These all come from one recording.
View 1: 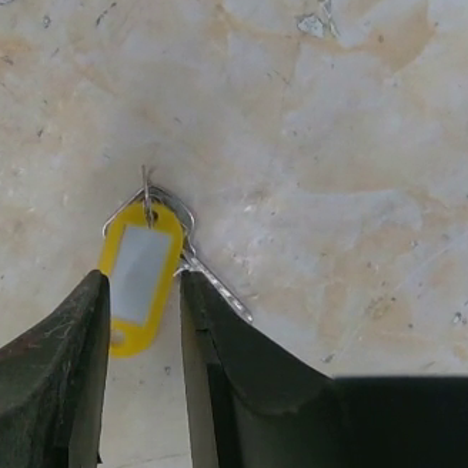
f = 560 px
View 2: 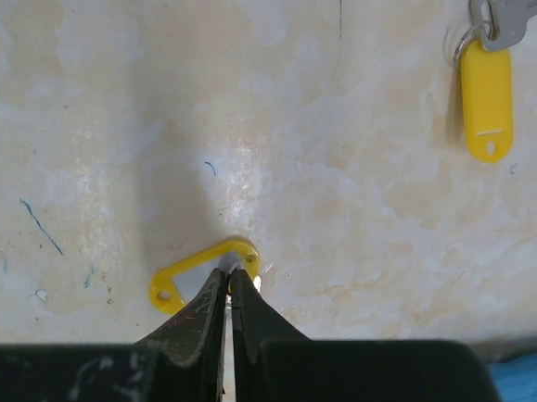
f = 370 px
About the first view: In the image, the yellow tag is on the left.
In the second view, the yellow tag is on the right.
